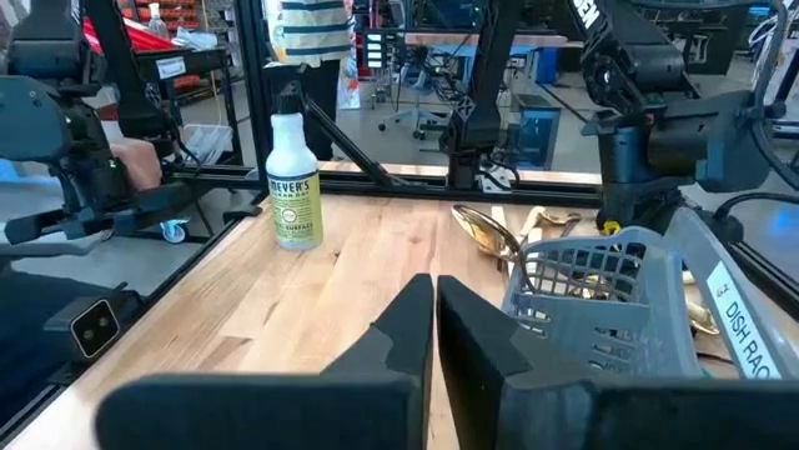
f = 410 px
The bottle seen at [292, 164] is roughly 6.5 cm across.
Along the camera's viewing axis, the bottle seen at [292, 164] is 51.9 cm out.
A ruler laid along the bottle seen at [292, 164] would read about 21.1 cm.
